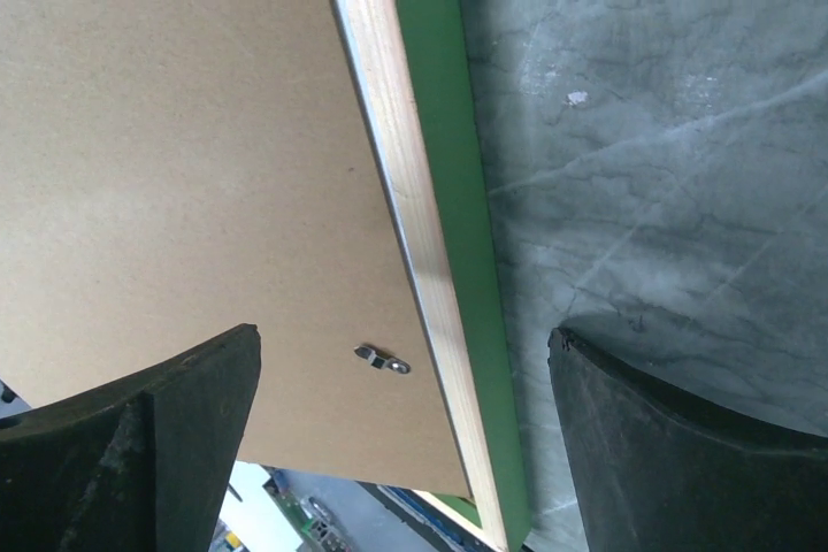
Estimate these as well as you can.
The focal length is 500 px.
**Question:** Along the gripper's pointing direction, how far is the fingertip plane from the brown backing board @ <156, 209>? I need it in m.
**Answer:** Around 0.048 metres

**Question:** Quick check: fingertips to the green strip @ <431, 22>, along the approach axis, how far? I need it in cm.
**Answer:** Around 2.7 centimetres

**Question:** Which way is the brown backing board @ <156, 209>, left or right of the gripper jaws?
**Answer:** Left

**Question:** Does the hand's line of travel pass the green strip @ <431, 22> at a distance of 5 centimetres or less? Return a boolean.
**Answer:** False

